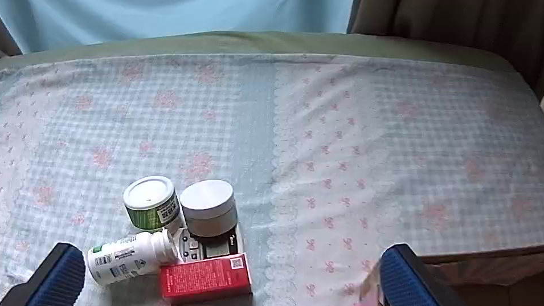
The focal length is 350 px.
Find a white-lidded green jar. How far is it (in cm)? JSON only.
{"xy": [152, 207], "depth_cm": 41.5}
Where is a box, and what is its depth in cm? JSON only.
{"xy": [219, 276], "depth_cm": 38.1}
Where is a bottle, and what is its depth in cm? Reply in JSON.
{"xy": [133, 256], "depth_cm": 38.1}
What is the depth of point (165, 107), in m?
0.60
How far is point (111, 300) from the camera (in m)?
0.40
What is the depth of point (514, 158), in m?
0.45
